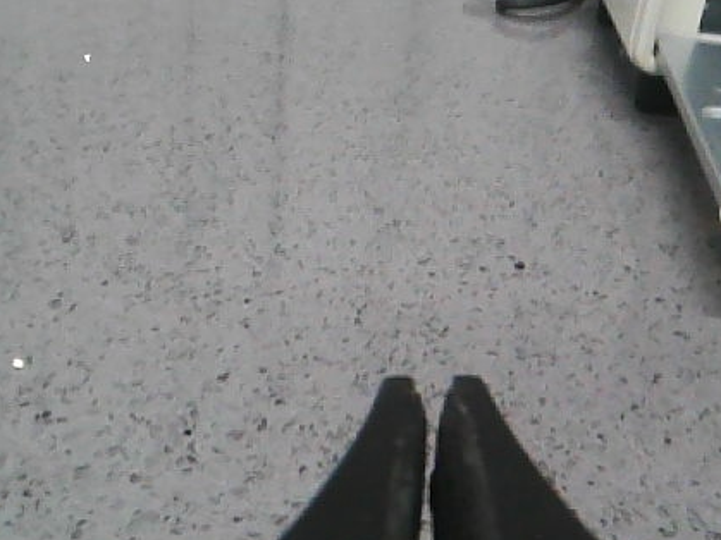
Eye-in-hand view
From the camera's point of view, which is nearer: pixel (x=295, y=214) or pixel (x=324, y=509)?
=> Pixel (x=324, y=509).
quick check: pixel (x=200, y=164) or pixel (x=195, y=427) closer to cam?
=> Pixel (x=195, y=427).
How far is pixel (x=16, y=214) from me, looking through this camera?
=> 28.5 centimeters.
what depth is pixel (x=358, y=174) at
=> 32.0 centimeters.
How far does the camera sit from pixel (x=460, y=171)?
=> 32.6 centimeters.
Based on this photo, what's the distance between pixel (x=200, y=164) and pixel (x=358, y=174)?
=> 5.9 centimeters.
